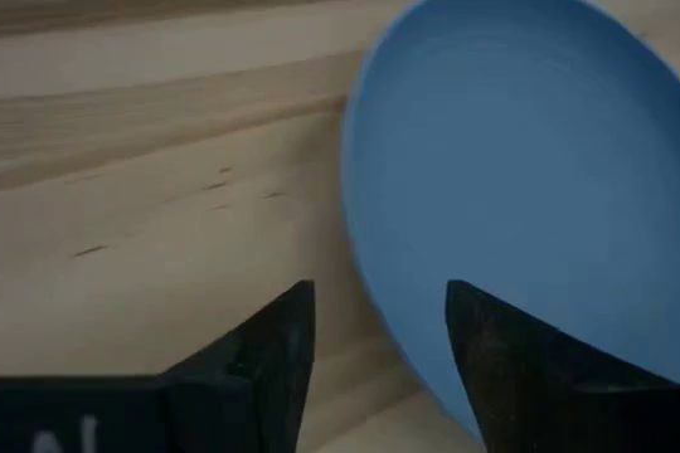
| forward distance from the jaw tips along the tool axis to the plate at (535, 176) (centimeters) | 8.2 |
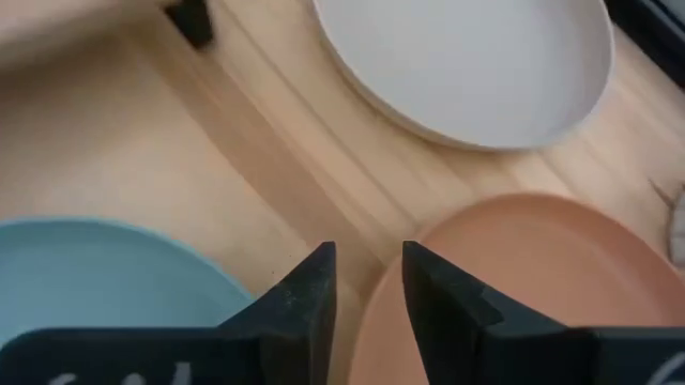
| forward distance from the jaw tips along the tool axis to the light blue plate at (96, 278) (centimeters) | 2.4 |
